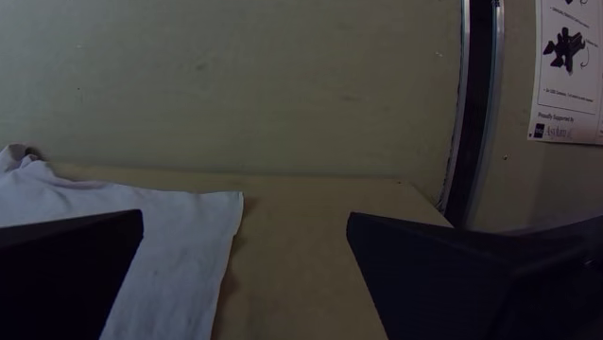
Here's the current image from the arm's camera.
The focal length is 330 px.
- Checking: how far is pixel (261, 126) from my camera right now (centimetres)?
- 55.6 centimetres
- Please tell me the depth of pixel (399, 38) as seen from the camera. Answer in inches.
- 21.0 inches
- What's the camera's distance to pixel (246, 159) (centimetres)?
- 57.2 centimetres
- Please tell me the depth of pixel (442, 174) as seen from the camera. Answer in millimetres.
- 626 millimetres
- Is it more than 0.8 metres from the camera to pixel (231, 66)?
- Nope
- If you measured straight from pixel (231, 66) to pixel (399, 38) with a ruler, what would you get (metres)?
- 0.305 metres
